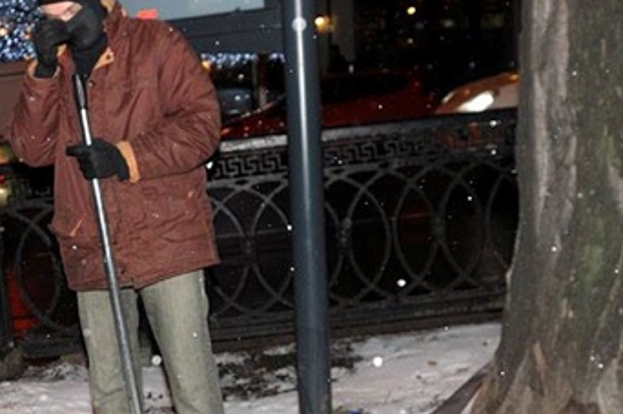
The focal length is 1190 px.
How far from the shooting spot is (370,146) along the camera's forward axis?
22.8 feet

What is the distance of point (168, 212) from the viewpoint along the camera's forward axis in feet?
12.9

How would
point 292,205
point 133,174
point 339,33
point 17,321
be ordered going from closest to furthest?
point 133,174 < point 292,205 < point 17,321 < point 339,33

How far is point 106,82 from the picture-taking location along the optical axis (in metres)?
3.92

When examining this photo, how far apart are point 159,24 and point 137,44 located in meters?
0.13

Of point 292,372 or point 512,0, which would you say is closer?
point 292,372

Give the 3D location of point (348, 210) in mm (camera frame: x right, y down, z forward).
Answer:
(223, 23, 7164)

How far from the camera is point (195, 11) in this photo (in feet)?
16.8

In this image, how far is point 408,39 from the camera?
27301 mm

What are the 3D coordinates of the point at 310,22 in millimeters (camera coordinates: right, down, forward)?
(-5, -741, 4854)

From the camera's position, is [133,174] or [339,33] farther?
[339,33]

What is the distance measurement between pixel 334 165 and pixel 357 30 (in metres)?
20.3

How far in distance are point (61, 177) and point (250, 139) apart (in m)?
2.82

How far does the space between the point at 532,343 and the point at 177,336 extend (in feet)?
4.47

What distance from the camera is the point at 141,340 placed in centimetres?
681

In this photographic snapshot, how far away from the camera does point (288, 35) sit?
4.88 m

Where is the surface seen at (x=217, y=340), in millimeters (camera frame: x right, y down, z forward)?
(-552, 783, 6976)

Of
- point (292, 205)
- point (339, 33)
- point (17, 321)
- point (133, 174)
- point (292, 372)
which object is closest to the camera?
point (133, 174)

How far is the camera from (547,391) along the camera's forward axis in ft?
14.4

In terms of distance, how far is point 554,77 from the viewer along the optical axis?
14.1ft

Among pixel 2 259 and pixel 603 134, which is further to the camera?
pixel 2 259

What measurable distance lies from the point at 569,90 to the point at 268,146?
279 cm

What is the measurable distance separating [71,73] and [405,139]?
3291 millimetres
